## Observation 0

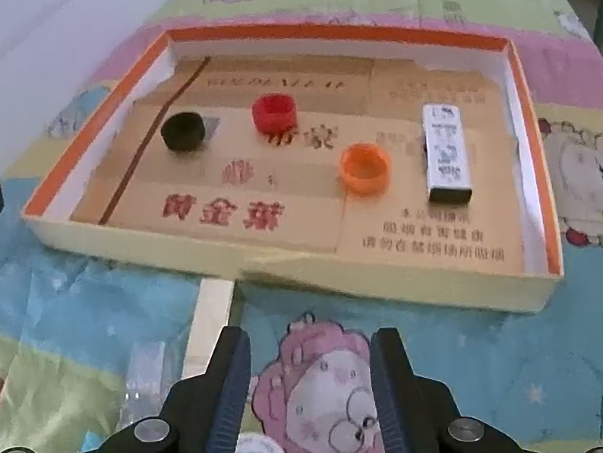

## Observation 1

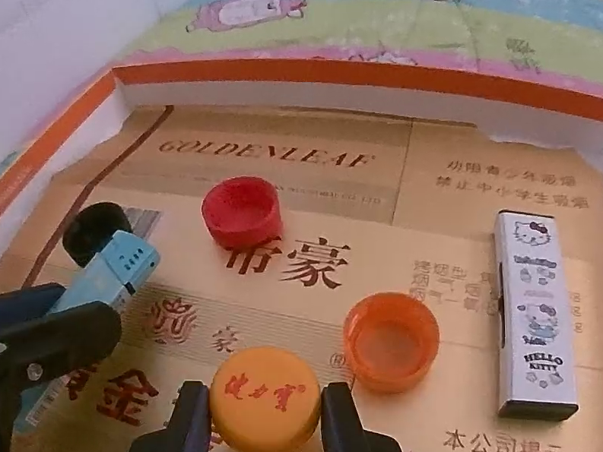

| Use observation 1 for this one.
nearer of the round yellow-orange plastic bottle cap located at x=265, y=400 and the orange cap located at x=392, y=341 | the round yellow-orange plastic bottle cap |
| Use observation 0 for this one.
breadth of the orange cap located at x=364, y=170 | 1.2 inches |
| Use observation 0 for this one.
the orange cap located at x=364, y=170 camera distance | 11.0 inches |
